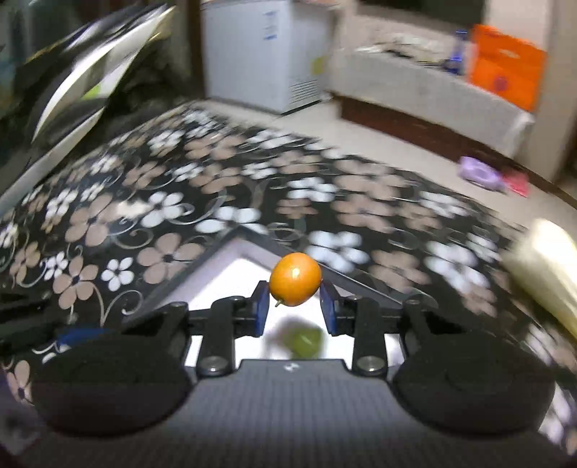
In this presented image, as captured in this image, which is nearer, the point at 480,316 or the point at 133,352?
the point at 133,352

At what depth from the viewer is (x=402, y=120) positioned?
4.864 feet

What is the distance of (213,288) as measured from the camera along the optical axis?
23.8 centimetres

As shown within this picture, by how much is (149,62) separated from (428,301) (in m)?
1.31

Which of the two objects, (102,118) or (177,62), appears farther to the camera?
(177,62)

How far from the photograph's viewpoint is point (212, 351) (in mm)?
61

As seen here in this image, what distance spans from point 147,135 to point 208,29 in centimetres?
176.5

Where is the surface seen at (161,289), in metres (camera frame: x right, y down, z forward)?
(-0.104, 0.054, 0.189)

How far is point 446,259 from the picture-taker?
10.77 inches

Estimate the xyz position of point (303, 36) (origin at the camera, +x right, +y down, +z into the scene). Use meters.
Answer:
(0.068, -1.244, 1.485)

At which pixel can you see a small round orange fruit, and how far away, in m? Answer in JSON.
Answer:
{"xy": [295, 279], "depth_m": 0.135}

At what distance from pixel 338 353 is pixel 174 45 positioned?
248.8cm

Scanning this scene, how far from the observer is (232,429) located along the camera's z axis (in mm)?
36

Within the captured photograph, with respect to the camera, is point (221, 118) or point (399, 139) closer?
point (221, 118)

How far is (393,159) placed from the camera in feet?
4.58

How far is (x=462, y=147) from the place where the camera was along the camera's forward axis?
1.32m

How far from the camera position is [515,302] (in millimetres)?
222

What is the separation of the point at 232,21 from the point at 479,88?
1.66m
